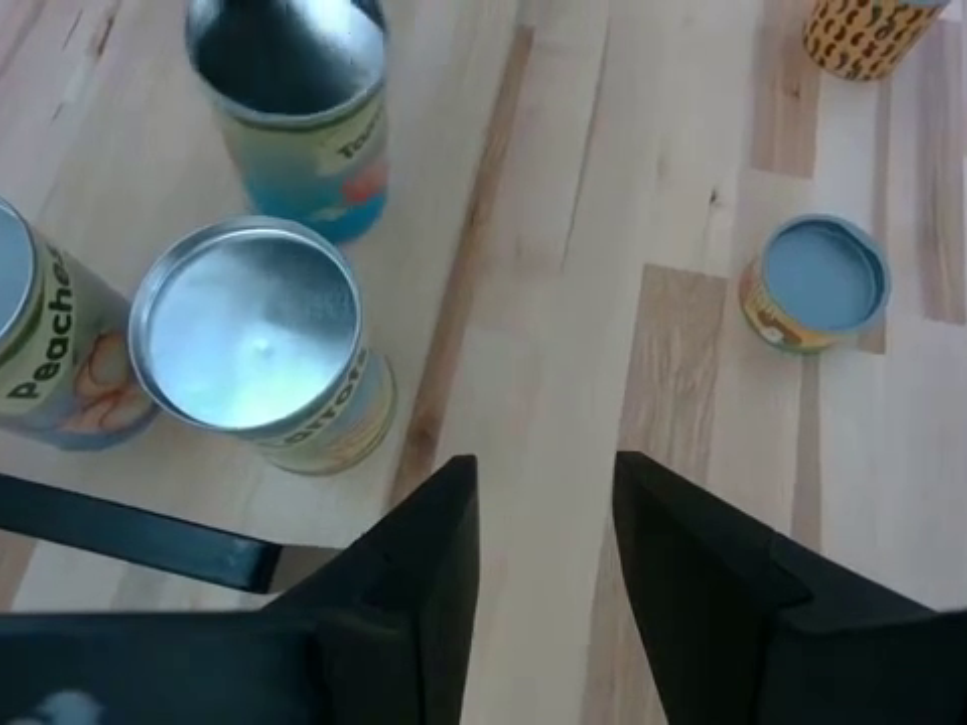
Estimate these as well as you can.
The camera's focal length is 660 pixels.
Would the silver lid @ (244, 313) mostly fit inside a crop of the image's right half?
no
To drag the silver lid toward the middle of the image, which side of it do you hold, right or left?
right
